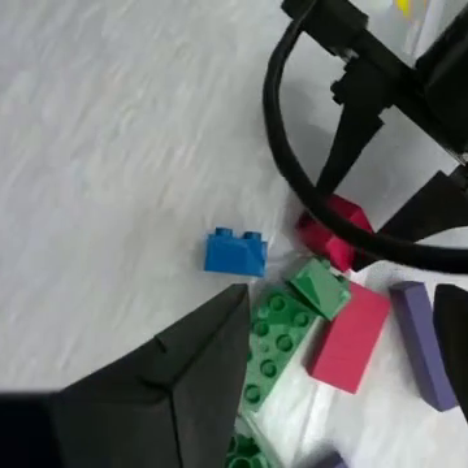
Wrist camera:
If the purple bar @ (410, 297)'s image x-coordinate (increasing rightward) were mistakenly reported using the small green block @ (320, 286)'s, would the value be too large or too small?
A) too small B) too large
A)
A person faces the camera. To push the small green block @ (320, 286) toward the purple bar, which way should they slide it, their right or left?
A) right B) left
B)
